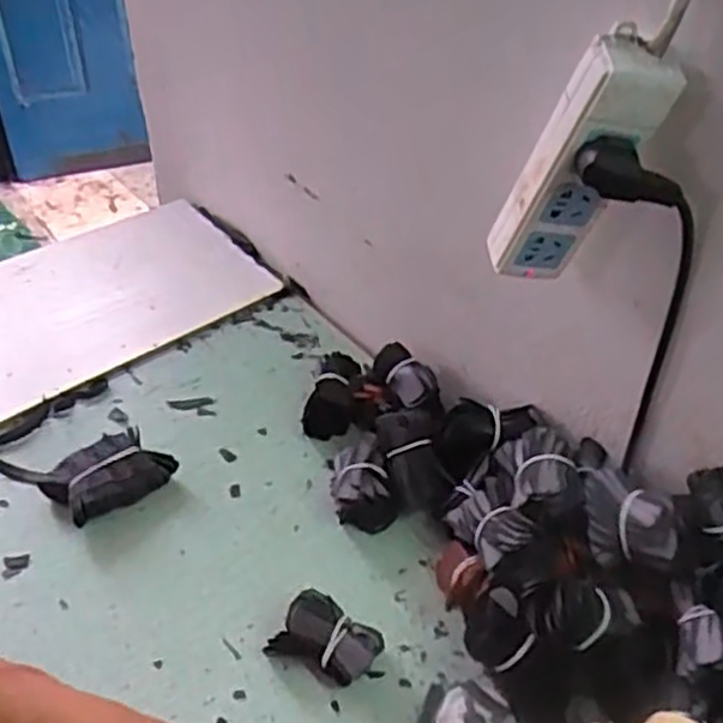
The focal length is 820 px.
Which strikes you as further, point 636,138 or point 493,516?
point 493,516

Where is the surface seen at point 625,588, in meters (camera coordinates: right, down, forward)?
(0.181, 0.155, 0.562)

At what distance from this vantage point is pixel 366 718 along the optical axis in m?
0.574

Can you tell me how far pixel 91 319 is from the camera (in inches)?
32.57

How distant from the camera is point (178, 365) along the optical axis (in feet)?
2.658

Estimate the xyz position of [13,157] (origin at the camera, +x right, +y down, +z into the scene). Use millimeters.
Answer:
(-898, -527, 2116)

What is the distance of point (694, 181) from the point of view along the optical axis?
493 mm

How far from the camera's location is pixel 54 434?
2.410ft

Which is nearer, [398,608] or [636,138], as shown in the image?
[636,138]

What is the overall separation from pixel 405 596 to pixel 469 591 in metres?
0.065

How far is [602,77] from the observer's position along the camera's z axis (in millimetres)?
451

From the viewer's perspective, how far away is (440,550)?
674 millimetres

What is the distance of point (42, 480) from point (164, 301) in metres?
0.247

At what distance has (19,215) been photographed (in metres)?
2.065

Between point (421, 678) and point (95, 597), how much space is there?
0.823 feet

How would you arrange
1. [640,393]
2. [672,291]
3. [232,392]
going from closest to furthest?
1. [672,291]
2. [640,393]
3. [232,392]

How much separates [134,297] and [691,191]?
56.9 centimetres

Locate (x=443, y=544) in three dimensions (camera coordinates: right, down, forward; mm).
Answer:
(67, 151, 679)

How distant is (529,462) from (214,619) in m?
0.264

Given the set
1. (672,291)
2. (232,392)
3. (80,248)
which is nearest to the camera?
(672,291)

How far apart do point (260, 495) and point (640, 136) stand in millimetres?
419

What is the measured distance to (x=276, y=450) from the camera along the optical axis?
0.743 m

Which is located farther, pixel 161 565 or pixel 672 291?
pixel 161 565
